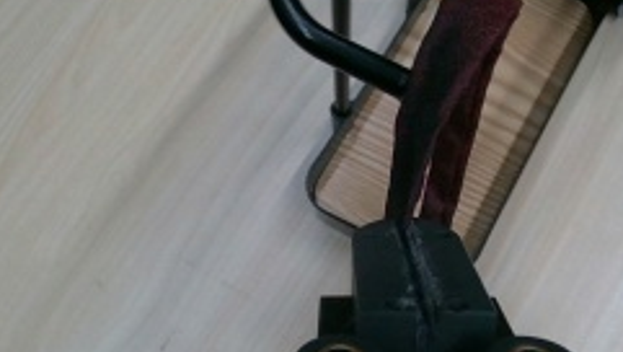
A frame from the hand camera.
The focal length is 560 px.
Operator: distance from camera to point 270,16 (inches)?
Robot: Approximately 14.6 inches.
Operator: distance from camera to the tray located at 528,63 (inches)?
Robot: Approximately 13.1 inches.
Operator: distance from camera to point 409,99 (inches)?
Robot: Approximately 4.7 inches.
